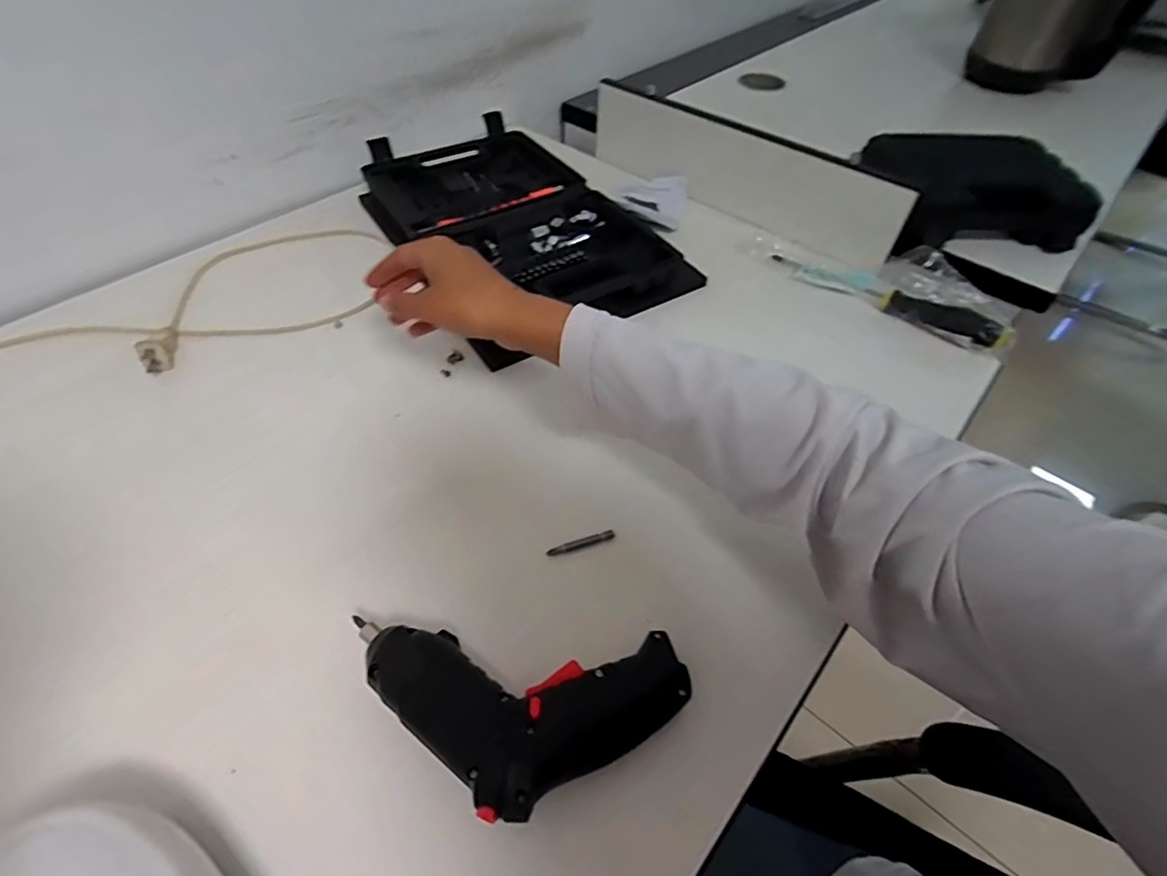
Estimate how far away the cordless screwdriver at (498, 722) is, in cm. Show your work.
Opposite edges: (365, 677), (691, 693)
Physical size parallel to the image plane ~ 17.3 cm
Size in the image = sqrt((691 - 365)**2 + (693 - 677)**2) = 326 px
Focal length ~ 560 px
Depth = focal length * physical size / size in the image = 560 * 17.3 / 326 = 29.7 cm
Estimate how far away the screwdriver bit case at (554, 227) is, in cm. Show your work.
Opposite edges: (362, 165), (705, 283)
Physical size parallel to the image plane ~ 39.1 cm
Size in the image = sqrt((705 - 362)**2 + (283 - 165)**2) = 363 px
Depth = focal length * physical size / size in the image = 560 * 39.1 / 363 = 60.3 cm
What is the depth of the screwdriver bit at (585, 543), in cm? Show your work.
Opposite edges: (546, 554), (615, 534)
Physical size parallel to the image plane ~ 4.9 cm
Size in the image = sqrt((615 - 546)**2 + (554 - 534)**2) = 72 px
Depth = focal length * physical size / size in the image = 560 * 4.9 / 72 = 38.1 cm
